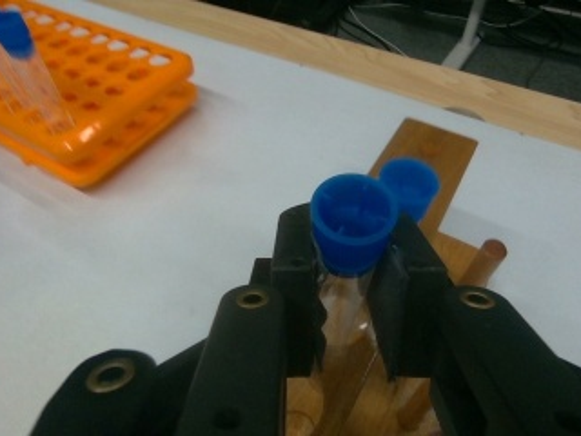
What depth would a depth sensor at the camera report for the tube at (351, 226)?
about 0.079 m
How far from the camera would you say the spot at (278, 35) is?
about 0.449 m
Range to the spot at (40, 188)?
about 0.284 m
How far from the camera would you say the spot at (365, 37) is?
about 1.642 m
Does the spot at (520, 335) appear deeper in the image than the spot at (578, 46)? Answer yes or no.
no
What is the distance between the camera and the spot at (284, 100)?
about 0.337 m
